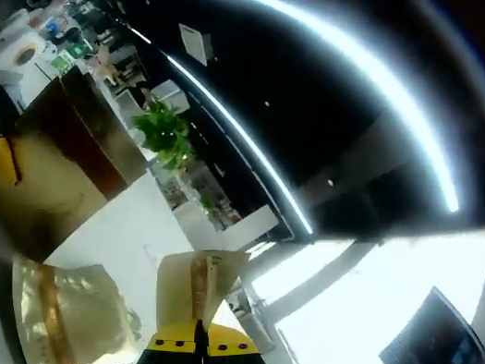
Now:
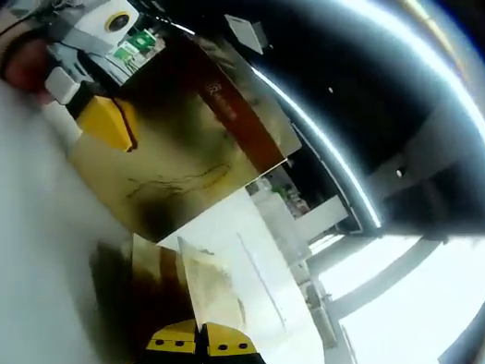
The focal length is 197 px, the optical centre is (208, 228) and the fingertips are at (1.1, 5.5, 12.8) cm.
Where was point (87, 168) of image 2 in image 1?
out of view
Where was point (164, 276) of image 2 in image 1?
[42, 293]
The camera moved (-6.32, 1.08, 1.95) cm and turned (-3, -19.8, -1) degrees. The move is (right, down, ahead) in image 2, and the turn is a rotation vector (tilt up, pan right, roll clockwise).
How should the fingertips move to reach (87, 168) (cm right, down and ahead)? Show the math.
Same point in image 1: out of view, so can't triangulate
Depth by eye: about 14.4 cm
Right of the camera: about -10.8 cm
Down from the camera: about -5.3 cm
From the fingertips = (right, down, depth) - fingertips = (-10.8, -5.3, 14.4) - (1.1, 5.5, 12.8) = (-11.9, -10.8, 1.6) cm
Would closing now pinch that exact spot? no
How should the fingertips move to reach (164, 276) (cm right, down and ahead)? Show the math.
Same point in image 1: (42, 293)
Lens distortion: too large to triangulate
Depth by eye: about 14.7 cm
Right of the camera: about -3.4 cm
Down from the camera: about 3.8 cm
From the fingertips = (right, down, depth) - fingertips = (-3.4, 3.8, 14.7) - (1.1, 5.5, 12.8) = (-4.5, -1.7, 1.9) cm
Would closing now pinch that exact spot? no
